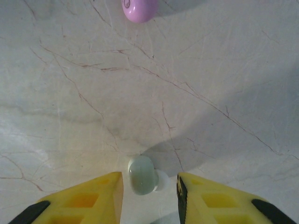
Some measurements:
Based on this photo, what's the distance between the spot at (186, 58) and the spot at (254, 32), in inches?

1.8 inches.

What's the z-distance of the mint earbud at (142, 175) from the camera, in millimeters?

96 millimeters.

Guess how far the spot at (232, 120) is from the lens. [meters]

0.117 meters.

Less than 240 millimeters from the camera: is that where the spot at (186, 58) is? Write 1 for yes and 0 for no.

1

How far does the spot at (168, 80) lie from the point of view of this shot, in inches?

3.9 inches.

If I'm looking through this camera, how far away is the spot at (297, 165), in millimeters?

144 millimeters.

